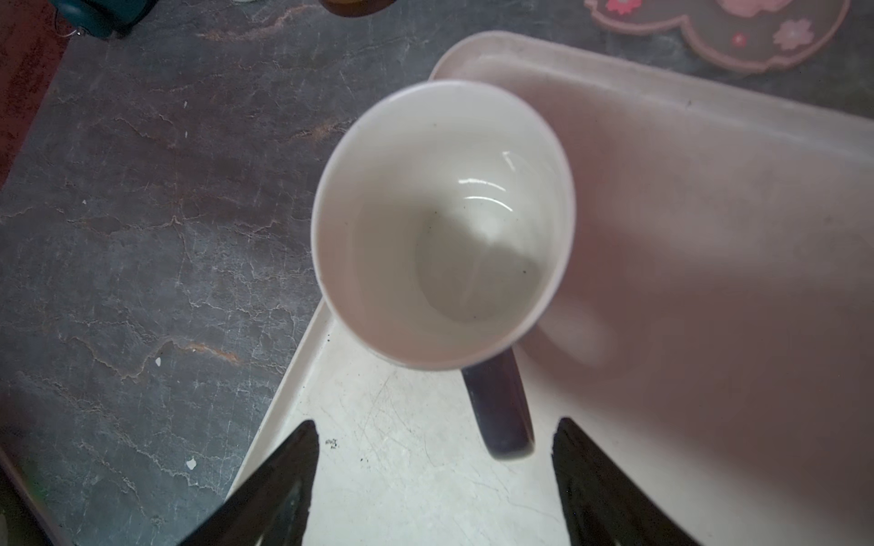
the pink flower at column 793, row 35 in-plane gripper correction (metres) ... right by 0.174 and up by 0.116
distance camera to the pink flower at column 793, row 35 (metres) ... 0.148
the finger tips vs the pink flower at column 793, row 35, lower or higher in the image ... lower
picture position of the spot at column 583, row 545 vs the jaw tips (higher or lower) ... lower
